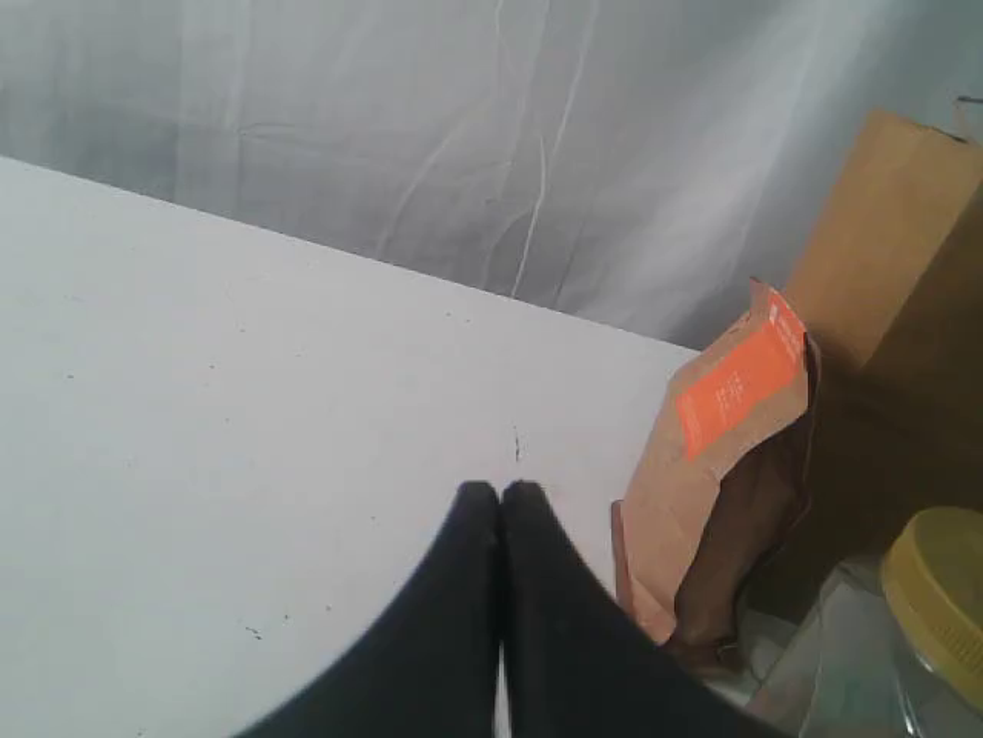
**If the hand keeps moving straight where it points, how far until the fingertips are level with the bottle at pixel x=882, y=661?
A: 70.9 centimeters B: 17.5 centimeters C: 35.3 centimeters D: 8.7 centimeters**
D

**By how much, and which way, is the bottle at pixel x=882, y=661 off to the side of the gripper?
A: left by 12.1 centimeters B: right by 12.1 centimeters**
B

